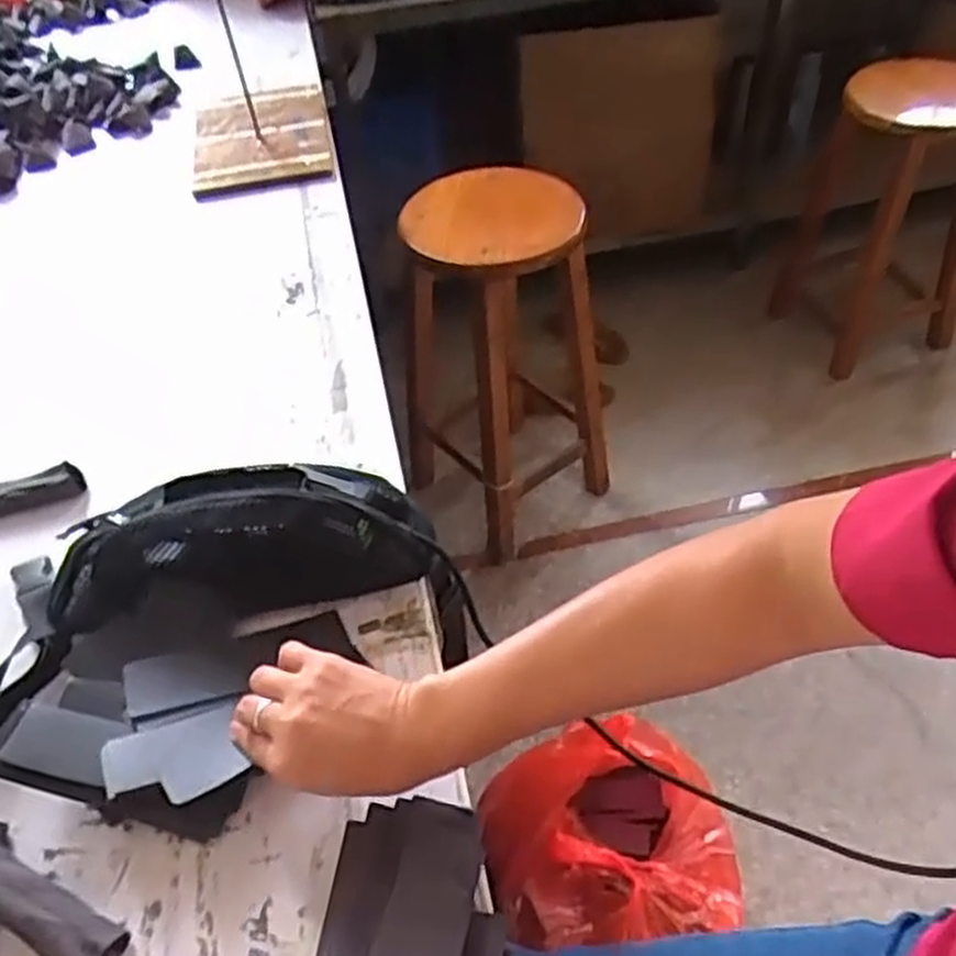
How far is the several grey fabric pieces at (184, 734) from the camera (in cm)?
56.1
